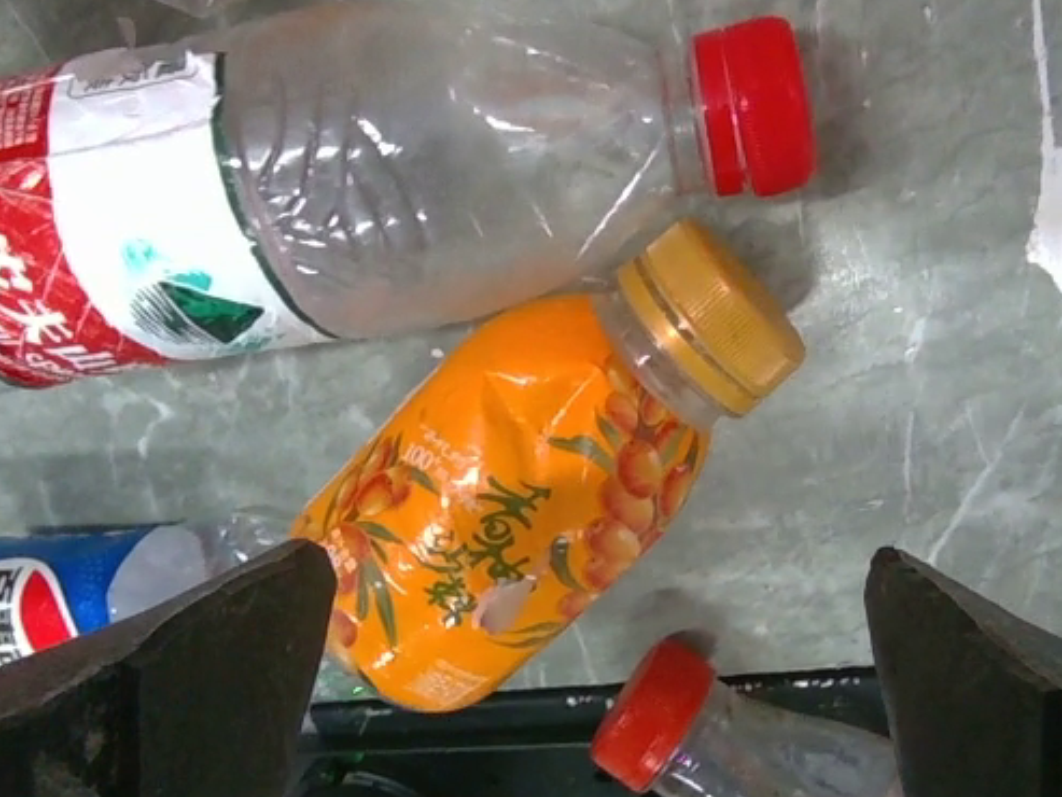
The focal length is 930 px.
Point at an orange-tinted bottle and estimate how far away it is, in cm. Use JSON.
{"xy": [511, 490], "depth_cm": 18.4}
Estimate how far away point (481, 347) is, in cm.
19.1
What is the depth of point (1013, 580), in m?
0.240
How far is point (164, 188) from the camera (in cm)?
16.7
